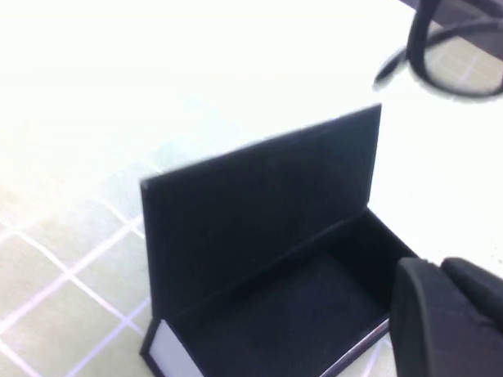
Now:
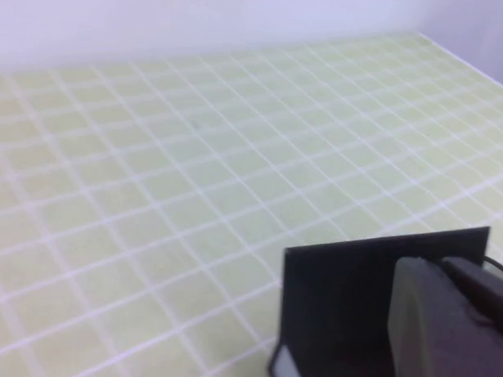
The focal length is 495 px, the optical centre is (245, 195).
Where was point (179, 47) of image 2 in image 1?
out of view
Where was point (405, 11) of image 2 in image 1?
out of view
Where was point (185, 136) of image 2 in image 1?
out of view
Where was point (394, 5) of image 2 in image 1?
out of view
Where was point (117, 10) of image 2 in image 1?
out of view
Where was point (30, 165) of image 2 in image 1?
out of view
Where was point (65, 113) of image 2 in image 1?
out of view
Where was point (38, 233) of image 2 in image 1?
out of view
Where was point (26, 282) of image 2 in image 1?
out of view
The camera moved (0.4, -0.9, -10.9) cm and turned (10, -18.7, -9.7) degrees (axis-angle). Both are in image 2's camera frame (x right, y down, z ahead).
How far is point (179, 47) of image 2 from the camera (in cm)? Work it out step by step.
Match in image 1: out of view, so can't triangulate
Depth ~ 65.2 cm
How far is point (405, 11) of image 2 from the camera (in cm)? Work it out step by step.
Match in image 1: out of view, so can't triangulate
Depth ~ 86.0 cm
